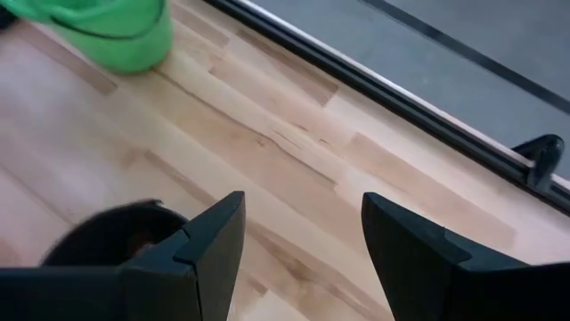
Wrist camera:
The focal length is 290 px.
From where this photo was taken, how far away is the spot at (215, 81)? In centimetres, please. Its depth is about 40.1 centimetres.
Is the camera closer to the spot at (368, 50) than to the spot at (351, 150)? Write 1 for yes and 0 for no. 0
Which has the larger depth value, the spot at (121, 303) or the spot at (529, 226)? The more distant is the spot at (529, 226).
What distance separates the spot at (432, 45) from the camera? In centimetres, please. Approximately 146.6 centimetres.
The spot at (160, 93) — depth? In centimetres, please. Close to 39.3 centimetres.
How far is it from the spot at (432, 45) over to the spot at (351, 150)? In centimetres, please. Estimated: 140.4 centimetres.
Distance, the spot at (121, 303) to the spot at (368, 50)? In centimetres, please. Looks like 157.4 centimetres.
